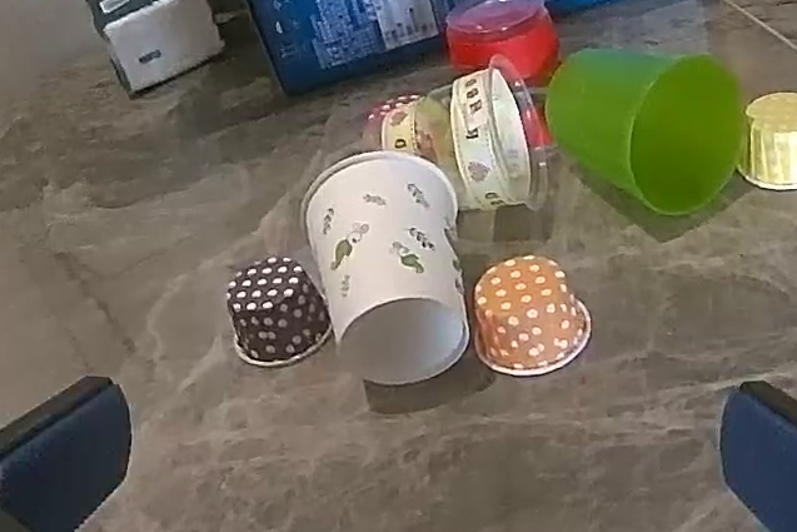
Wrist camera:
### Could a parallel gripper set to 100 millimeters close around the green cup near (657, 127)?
Yes

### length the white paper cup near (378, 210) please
About 100 millimeters

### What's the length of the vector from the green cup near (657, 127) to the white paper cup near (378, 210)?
About 133 millimeters

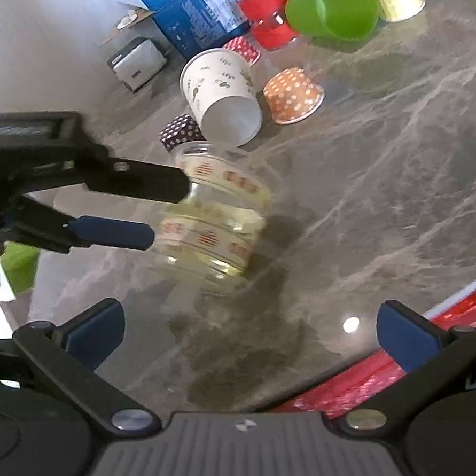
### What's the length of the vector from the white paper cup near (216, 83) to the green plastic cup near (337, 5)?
About 137 millimeters

